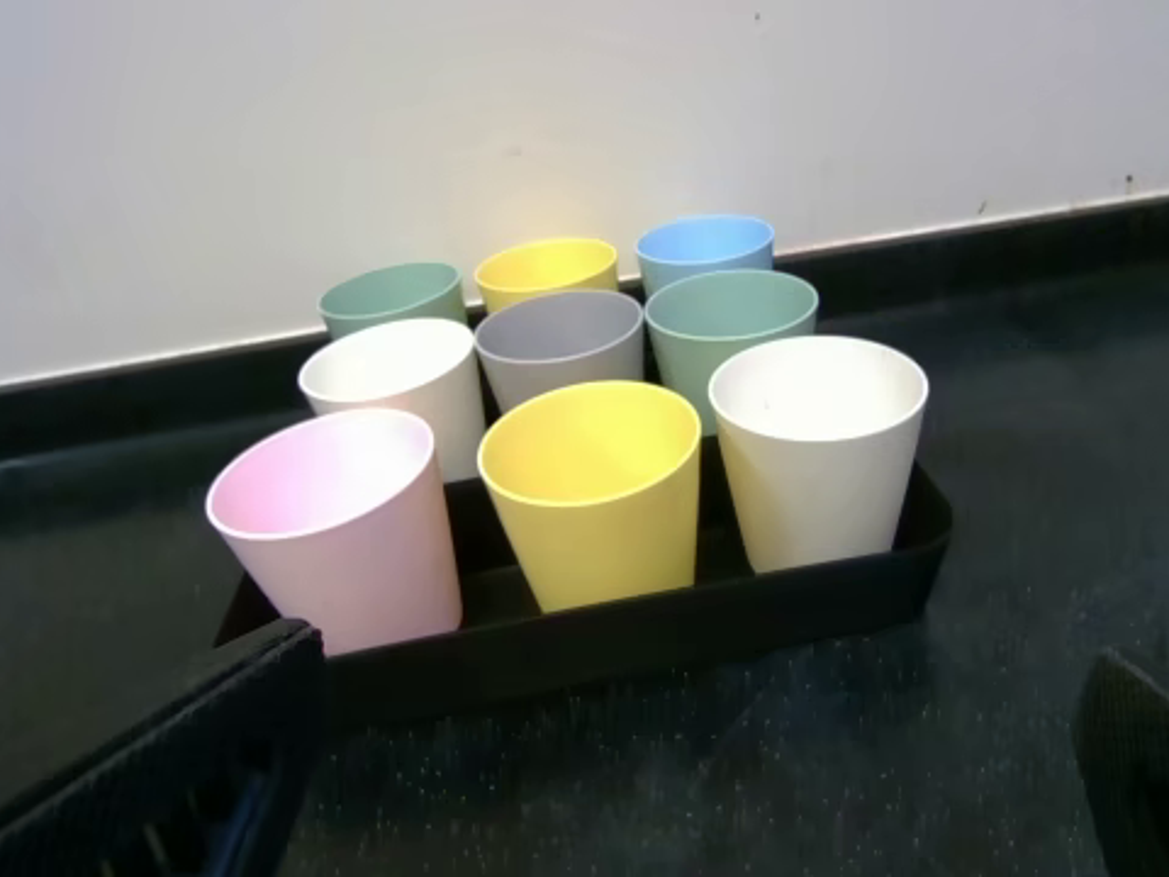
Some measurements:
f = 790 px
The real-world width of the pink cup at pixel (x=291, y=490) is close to 7 centimetres.
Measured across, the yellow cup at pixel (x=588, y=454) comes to 7 centimetres.
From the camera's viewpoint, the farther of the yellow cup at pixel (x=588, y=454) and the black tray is the yellow cup.
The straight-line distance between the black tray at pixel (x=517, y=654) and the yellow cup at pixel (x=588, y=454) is 8 centimetres.
